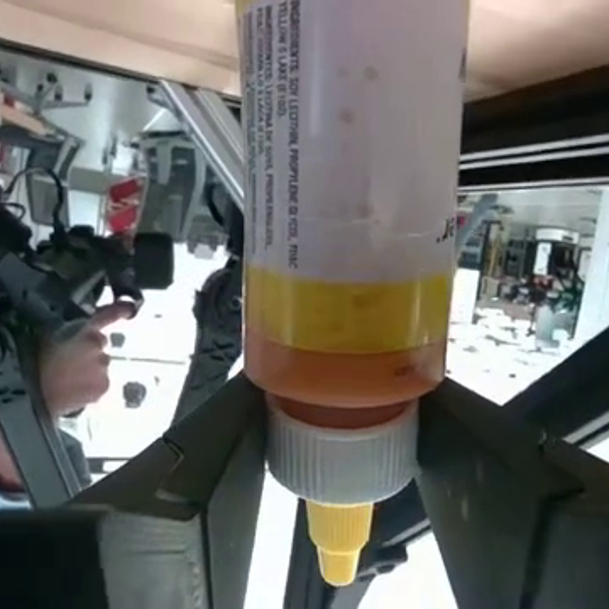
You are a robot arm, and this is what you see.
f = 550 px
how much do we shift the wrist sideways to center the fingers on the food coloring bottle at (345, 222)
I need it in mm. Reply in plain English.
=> The side offset from the fingertips to the food coloring bottle at (345, 222) works out to 3mm left.
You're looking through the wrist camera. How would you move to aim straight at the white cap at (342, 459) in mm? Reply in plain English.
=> For the TCP to aim directly at the white cap at (342, 459), the required in-plane correction is 3mm left and 0mm down.
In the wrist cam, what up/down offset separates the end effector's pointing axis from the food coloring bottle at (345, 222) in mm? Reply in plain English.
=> In the gripper frame, the vertical correction needed to align with the food coloring bottle at (345, 222) is 38mm up.
